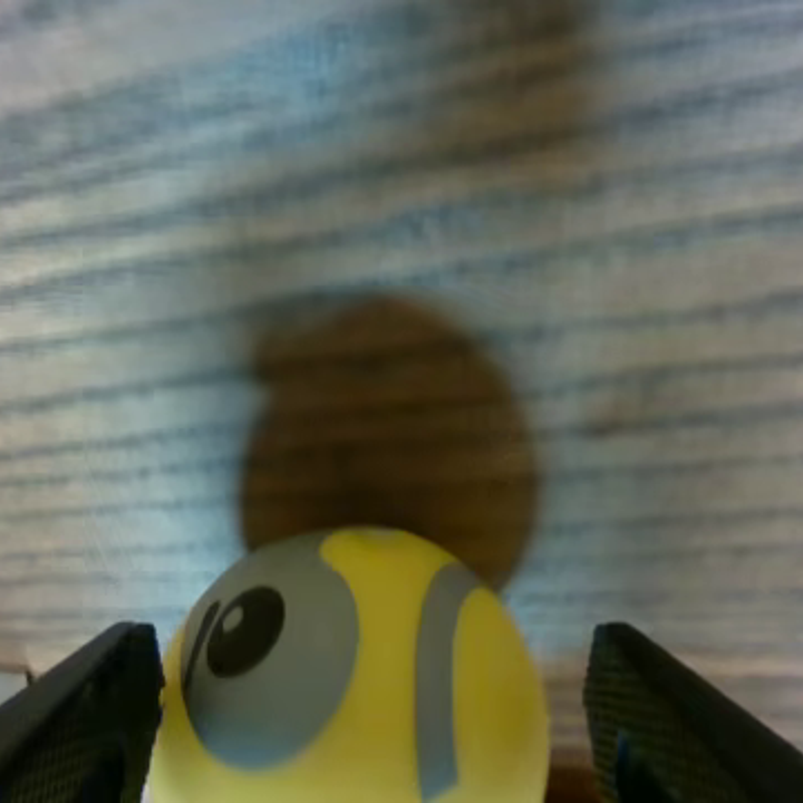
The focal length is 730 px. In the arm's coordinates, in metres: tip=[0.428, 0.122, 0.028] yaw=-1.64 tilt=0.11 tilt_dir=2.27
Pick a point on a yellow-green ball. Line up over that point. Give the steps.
Yellow-green ball: pixel (355, 688)
Spot straight below the gripper: (360, 664)
Gap right in the picture ≈ 0.000 m
Gap up in the picture ≈ 0.002 m
Picture right, in the arm's axes = (cos(yaw), sin(yaw)) = (cos(-1.64), sin(-1.64)) = (-0.069, -0.998)
Picture up, in the arm's axes = (-sin(yaw), cos(yaw)) = (0.998, -0.069)
Move = gap right × picture right + gap up × picture up = 0.000 × (-0.069, -0.998) + 0.002 × (0.998, -0.069) = (0.002, 0.000) m
New position = tip + move = (0.428, 0.122) + (0.002, 0.000) = (0.430, 0.122) m
Length of the move = √(0.002² + 0.000²) = 0.002 m
Lined up before moving (within 0.02 m)? 0.002 < 0.02, so yes
